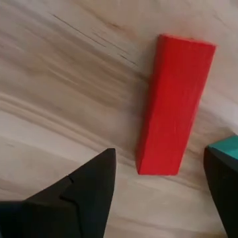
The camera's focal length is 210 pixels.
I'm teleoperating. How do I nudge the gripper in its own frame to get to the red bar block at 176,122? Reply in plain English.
1.1 centimetres to the right, 0.8 centimetres up and 2.7 centimetres forward in the gripper frame.

